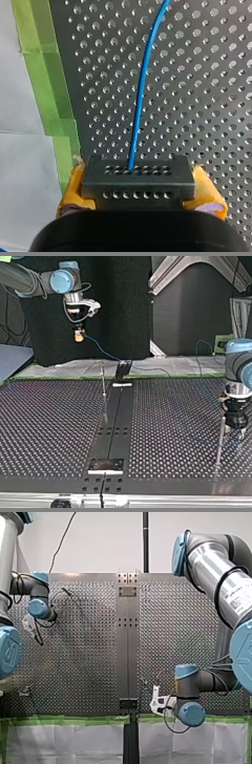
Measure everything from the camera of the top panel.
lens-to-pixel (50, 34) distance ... 406 millimetres
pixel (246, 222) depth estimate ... 456 millimetres
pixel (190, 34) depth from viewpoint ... 371 millimetres
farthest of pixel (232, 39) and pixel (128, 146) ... pixel (128, 146)
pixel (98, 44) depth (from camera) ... 399 millimetres
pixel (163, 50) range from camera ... 385 millimetres
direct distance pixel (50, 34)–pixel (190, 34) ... 174 millimetres
